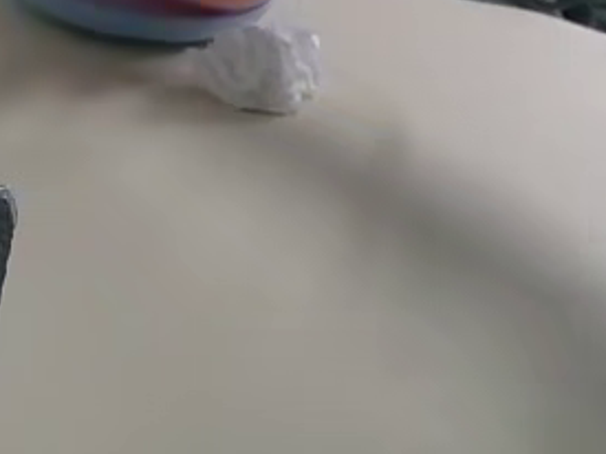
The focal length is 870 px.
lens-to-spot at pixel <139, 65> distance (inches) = 19
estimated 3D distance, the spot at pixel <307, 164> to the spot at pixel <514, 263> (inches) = 4
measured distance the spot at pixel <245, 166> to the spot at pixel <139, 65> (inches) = 5
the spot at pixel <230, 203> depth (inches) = 15
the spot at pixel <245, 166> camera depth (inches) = 16
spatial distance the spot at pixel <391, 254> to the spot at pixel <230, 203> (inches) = 3
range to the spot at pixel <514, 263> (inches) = 15
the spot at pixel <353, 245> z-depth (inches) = 15
